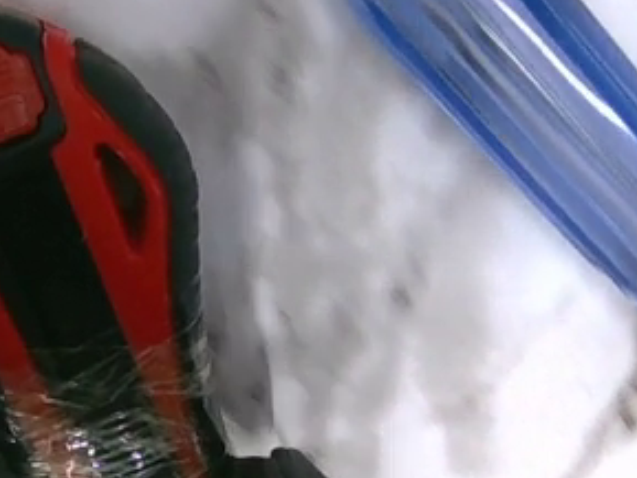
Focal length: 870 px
(1) distance from camera to the point at column 435, row 364?
A. 159 mm
B. 113 mm
C. 81 mm
Solution: A
(2) What distance is the point at column 78, row 247 from the camera at?
A. 63 mm
B. 302 mm
C. 107 mm
D. 179 mm
Solution: C
(3) Not the pixel distance, the real one: how far is the point at column 128, row 430 from the point at column 430, row 106?
A. 31 mm
B. 66 mm
Solution: B
